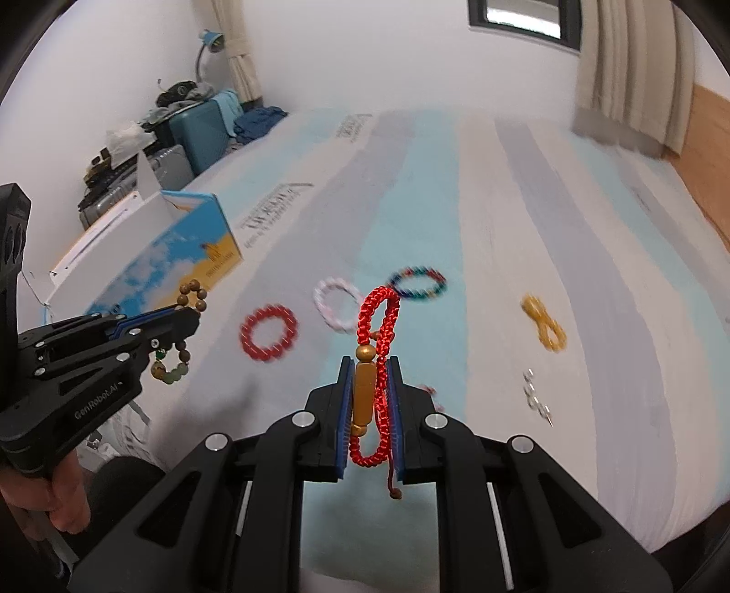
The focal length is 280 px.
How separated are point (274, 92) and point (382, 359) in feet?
4.69

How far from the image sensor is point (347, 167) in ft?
2.19

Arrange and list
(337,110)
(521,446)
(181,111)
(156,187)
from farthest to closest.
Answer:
1. (337,110)
2. (181,111)
3. (156,187)
4. (521,446)

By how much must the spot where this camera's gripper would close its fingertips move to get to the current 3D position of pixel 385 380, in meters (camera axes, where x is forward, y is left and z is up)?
(-0.016, -0.004, 0.002)

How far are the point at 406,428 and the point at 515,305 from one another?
0.959ft

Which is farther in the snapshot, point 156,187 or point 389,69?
point 389,69

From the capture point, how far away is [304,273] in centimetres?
38.1

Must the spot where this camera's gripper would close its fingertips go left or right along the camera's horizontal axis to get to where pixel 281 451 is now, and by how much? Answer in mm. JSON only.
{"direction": "left", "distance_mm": 25}

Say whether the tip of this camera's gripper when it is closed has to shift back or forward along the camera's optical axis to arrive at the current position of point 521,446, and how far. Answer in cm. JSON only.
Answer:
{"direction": "back", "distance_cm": 6.7}

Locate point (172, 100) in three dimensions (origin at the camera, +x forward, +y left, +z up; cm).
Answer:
(70.9, 81.6, 80.6)

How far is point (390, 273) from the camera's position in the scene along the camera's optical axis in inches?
14.61

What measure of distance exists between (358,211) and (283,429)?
468 millimetres

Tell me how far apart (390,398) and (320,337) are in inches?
8.77

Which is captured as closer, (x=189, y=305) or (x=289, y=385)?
(x=189, y=305)

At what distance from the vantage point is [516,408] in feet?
0.77

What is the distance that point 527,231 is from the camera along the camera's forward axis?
43.1 centimetres

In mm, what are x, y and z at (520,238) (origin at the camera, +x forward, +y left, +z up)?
(417, -247, 99)

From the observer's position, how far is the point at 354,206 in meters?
0.51

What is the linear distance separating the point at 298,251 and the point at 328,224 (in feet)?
0.28

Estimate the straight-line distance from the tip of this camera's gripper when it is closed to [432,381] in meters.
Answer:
0.15

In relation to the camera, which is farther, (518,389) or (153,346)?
(518,389)

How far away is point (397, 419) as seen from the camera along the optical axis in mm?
82

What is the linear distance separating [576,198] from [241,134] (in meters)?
1.25

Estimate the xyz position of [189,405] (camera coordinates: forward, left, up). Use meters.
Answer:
(0.248, 0.204, -0.120)

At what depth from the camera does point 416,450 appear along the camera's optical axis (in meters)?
0.07

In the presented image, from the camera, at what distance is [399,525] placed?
175mm

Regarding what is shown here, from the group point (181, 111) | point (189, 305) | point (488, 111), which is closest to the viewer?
point (189, 305)
